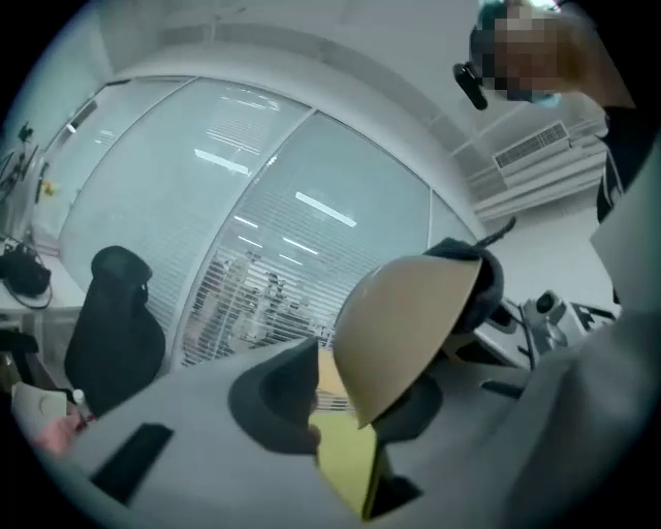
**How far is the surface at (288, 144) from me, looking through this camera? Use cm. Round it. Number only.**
72

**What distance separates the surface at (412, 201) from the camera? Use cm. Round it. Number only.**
101

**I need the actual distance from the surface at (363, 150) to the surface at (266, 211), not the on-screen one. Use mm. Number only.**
790

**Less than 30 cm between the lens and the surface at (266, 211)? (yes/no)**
No

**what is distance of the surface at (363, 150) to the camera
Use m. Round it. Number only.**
0.92

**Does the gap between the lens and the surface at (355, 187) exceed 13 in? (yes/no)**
Yes

